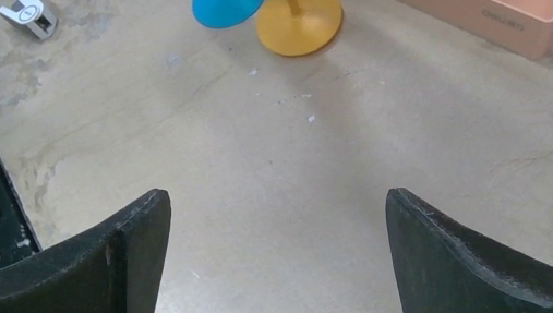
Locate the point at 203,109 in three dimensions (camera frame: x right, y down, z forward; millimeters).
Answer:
(-62, -40, 400)

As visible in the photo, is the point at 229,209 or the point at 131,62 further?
the point at 131,62

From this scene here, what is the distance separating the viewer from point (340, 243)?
31.9 cm

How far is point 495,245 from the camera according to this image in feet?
0.318

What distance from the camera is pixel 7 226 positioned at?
40.0cm

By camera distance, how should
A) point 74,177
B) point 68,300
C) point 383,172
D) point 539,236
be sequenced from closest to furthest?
point 68,300, point 539,236, point 383,172, point 74,177

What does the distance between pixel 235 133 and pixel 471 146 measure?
17.7cm

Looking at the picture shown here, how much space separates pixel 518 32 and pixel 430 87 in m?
0.070

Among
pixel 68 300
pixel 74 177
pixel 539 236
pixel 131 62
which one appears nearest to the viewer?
pixel 68 300

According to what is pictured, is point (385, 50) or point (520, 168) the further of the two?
point (385, 50)

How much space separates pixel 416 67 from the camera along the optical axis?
360mm

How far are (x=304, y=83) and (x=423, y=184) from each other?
0.415 ft

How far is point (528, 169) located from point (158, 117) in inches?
11.37

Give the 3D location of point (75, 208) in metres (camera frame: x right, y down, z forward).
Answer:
(-0.166, 0.043, 0.394)

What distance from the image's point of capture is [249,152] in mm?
369

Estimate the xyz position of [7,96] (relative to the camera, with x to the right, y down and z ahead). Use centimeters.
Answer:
(-27.2, -6.1, 47.8)

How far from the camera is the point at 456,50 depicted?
356 mm

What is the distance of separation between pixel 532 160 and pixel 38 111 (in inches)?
16.76

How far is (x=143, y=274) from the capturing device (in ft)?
0.394

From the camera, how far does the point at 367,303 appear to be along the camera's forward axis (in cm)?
29.8

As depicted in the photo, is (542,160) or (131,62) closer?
(542,160)

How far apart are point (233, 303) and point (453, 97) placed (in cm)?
21.2

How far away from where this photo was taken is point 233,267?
33.3cm
